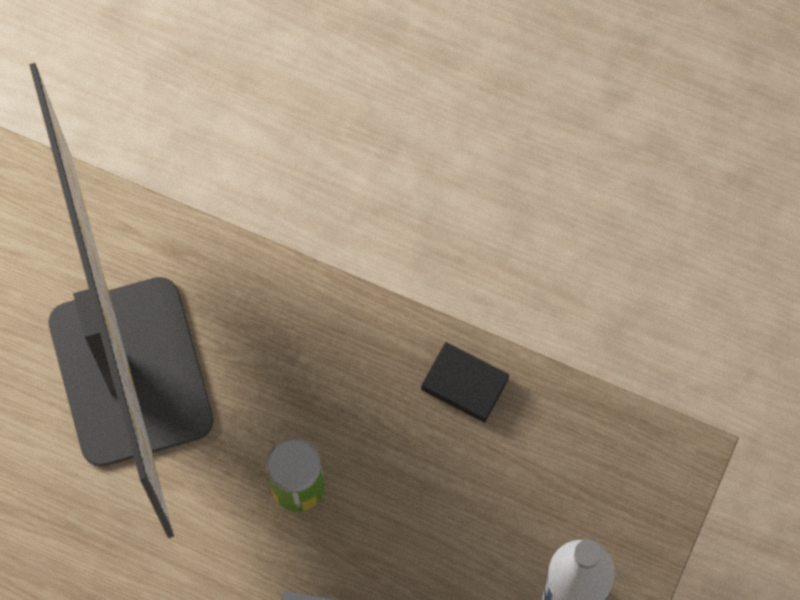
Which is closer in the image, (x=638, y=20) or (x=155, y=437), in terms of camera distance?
(x=155, y=437)

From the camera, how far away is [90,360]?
3.232 m

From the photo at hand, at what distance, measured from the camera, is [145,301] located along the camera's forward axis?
325.4 cm

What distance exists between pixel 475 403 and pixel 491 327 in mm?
722

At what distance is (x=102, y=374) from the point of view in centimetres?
311.8

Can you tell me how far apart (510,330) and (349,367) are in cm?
71.1

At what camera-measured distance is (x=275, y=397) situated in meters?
3.226

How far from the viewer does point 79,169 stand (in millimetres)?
3317

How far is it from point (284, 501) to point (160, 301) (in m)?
0.317

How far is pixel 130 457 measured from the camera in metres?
3.196

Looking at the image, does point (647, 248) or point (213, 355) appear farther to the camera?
point (647, 248)

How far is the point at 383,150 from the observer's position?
3.995 meters

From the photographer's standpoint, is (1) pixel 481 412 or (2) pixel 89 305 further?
(1) pixel 481 412

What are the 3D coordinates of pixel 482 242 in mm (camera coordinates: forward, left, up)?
(3949, -127, 88)

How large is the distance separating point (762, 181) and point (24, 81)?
116.4cm

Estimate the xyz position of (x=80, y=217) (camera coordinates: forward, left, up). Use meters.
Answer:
(2.912, 0.362, 0.094)

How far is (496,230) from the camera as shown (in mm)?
3954
